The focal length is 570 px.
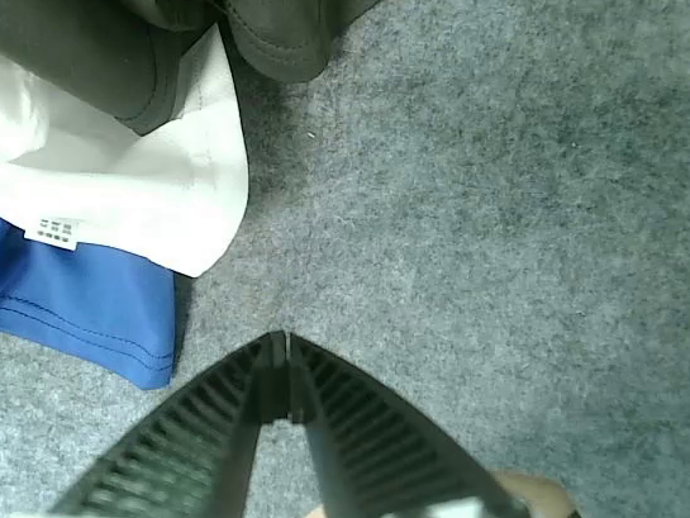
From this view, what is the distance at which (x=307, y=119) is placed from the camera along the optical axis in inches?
9.03

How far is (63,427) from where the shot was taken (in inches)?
10.28

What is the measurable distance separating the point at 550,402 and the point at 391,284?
0.259ft

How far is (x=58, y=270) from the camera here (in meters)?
0.24

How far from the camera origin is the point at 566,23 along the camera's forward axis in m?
0.22

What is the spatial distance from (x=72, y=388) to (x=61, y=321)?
0.110 ft

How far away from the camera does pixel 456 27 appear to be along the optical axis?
21.9 cm

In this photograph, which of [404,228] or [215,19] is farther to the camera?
[404,228]

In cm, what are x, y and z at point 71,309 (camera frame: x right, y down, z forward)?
(-11.9, 2.2, 24.5)

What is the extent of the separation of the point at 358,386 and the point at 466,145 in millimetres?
142

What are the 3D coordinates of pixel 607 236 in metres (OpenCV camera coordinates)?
(0.102, -0.009, 0.227)

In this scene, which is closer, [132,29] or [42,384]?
[132,29]

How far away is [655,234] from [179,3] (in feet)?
0.62

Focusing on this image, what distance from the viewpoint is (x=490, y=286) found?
0.23 meters

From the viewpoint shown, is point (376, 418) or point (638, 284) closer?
point (376, 418)

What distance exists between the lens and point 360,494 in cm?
8.2

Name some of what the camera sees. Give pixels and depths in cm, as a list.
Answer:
- dark olive shirt [171, 6]: 16.0 cm
- white shirt [133, 186]: 17.4 cm
- blue shirt [71, 300]: 24.4 cm

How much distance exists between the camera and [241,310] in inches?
9.61
